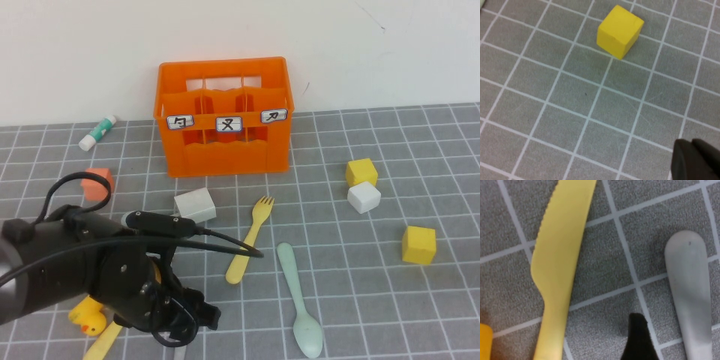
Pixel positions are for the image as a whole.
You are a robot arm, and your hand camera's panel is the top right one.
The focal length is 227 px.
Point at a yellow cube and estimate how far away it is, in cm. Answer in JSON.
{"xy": [619, 31], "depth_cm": 23.6}
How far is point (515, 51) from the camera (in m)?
0.260
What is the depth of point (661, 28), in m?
0.282
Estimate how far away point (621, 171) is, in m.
0.229
